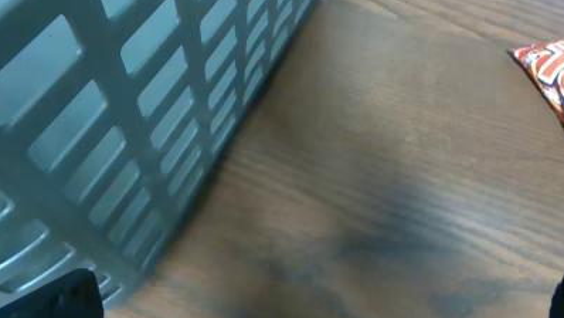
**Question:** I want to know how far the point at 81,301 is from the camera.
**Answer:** 9.5 centimeters

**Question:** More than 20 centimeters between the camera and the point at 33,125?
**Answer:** no

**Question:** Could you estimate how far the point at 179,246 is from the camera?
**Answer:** 27.5 centimeters

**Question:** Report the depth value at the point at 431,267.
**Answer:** 26.5 centimeters

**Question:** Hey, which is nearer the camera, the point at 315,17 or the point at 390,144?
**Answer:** the point at 390,144

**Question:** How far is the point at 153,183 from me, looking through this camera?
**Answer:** 21.0 centimeters

